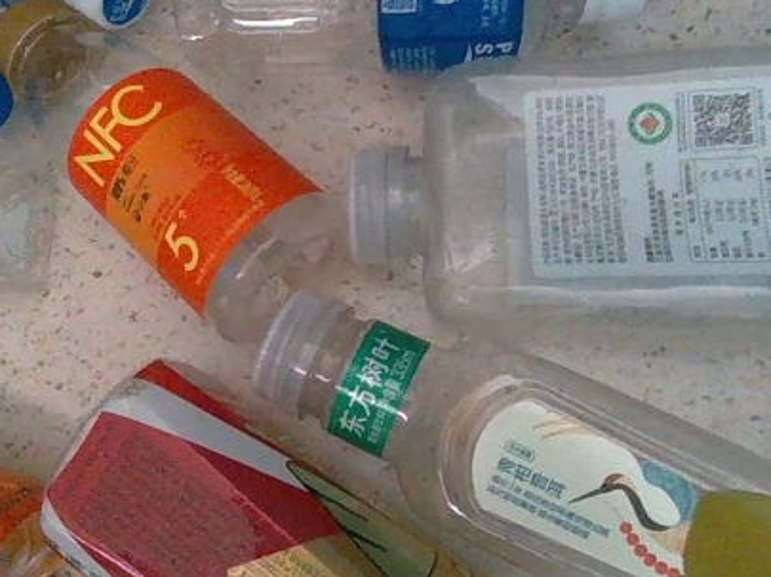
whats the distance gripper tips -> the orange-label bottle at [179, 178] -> I'd put it at 15.4 centimeters.
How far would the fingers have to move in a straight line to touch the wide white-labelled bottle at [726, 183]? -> Something like 18.1 centimeters.
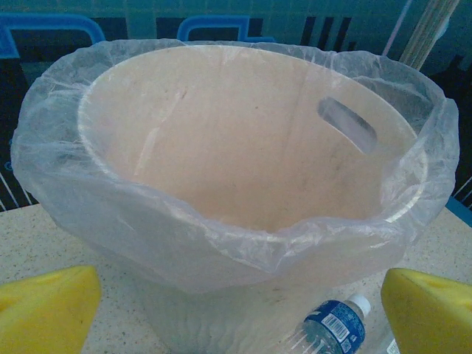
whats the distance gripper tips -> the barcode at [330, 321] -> I'd put it at 31.1 centimeters.
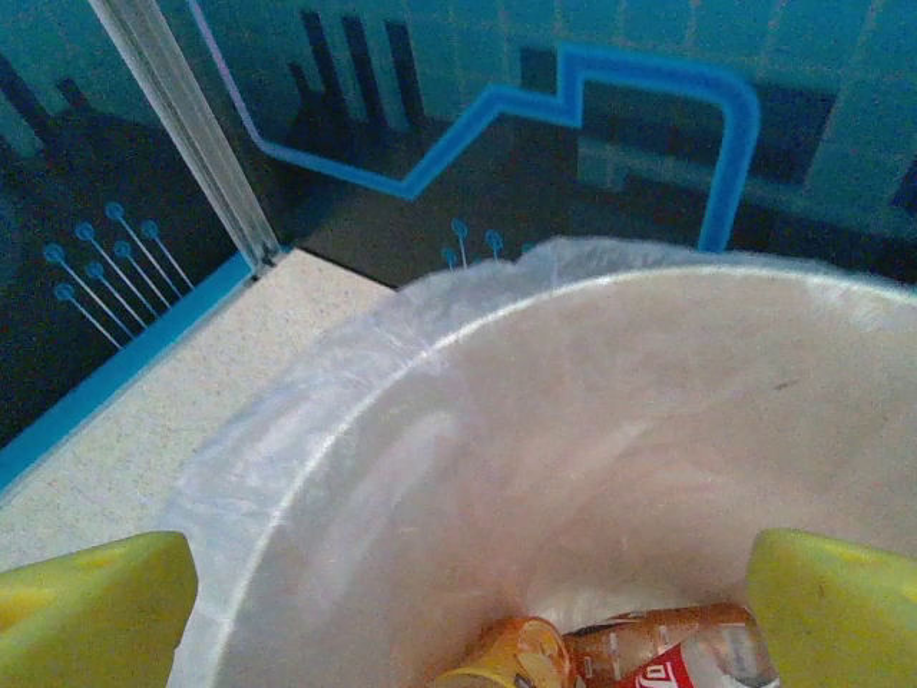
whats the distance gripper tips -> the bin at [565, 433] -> I'd put it at 16.4 centimeters.
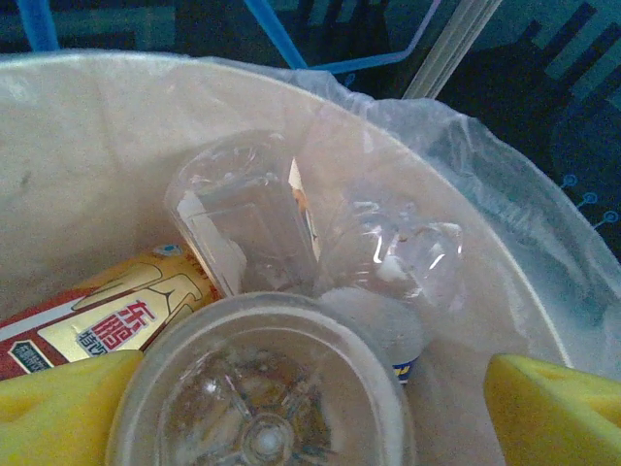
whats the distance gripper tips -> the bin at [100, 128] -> I'd put it at 15.0 centimeters.
